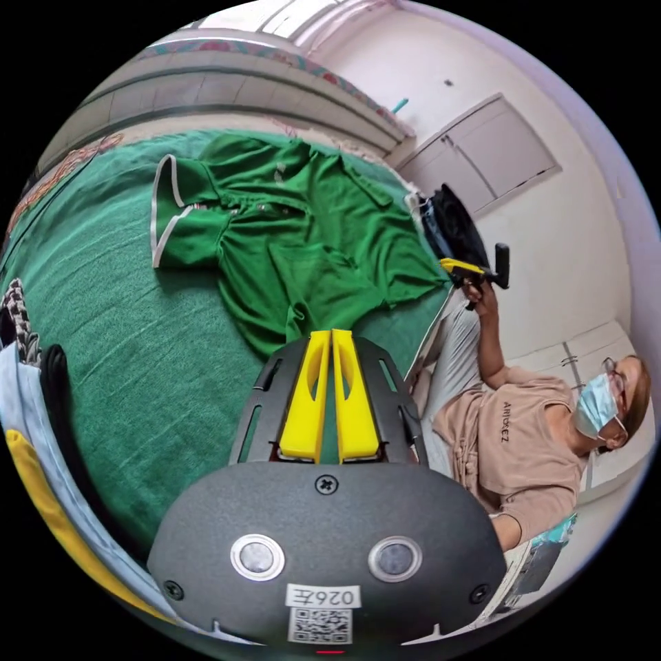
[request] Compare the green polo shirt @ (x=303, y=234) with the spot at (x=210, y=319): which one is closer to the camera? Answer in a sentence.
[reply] I'd say the spot at (x=210, y=319).
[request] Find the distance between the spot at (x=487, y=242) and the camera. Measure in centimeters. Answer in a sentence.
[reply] I'd estimate 184.7 centimeters.
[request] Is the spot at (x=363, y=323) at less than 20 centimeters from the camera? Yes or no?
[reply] no
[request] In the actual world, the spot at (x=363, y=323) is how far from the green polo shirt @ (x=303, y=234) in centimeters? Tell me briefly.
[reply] About 21.1 centimeters apart.
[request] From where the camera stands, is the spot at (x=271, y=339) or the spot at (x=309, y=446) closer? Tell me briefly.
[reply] Looks like the spot at (x=309, y=446).
